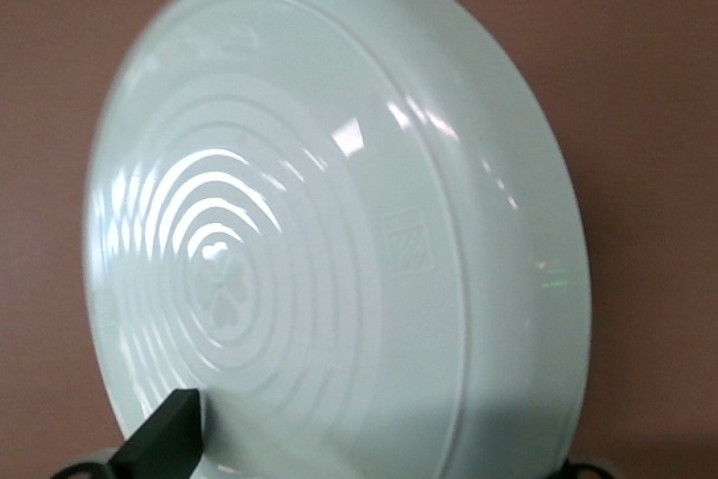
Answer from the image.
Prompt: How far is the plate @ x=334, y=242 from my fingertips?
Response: It measures 77 mm.

